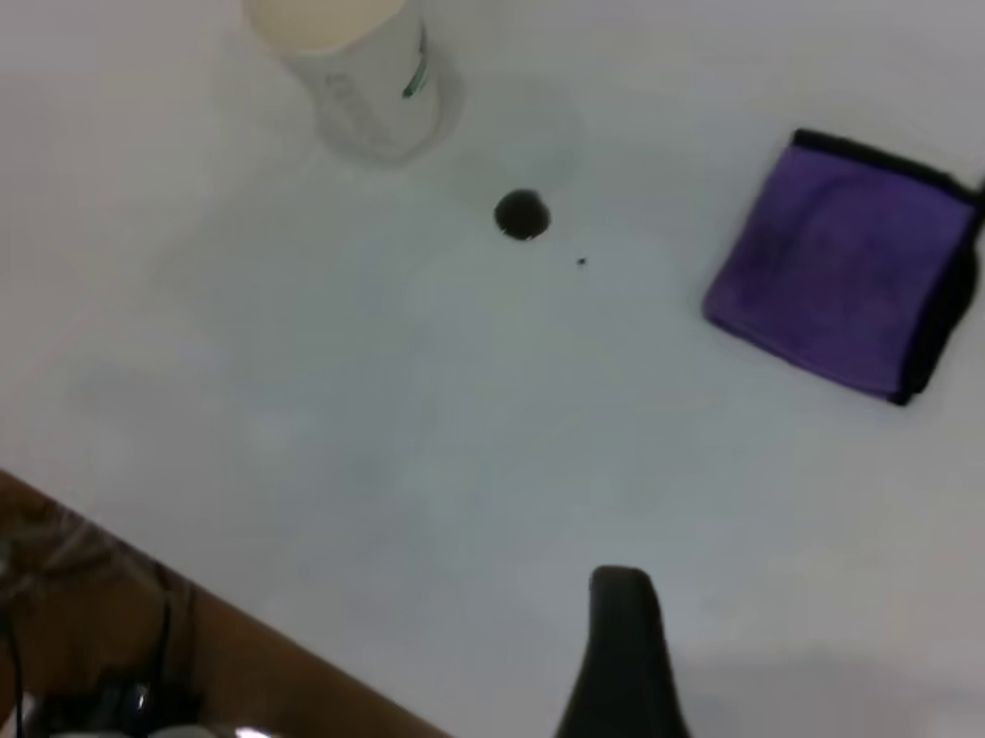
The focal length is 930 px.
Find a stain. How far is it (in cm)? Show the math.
Pixel: (522, 216)
Opposite edges: (498, 229), (544, 201)
Apparent size = √((544 - 498)² + (229 - 201)²) = 54 px
Real size ≈ 3.0 cm
Distance from the camera = focal length × real size / apparent size = 930 × 3.0 / 54 = 51.7 cm
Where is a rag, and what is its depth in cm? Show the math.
Pixel: (847, 285)
Opposite edges: (753, 208), (963, 313)
Apparent size = √((963 - 753)² + (313 - 208)²) = 235 px
Real size ≈ 11.3 cm
Distance from the camera = focal length × real size / apparent size = 930 × 11.3 / 235 = 44.7 cm
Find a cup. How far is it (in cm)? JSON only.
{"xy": [347, 69], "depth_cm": 44.7}
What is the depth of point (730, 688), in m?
0.426
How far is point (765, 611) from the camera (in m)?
0.434
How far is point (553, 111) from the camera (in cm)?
53.8
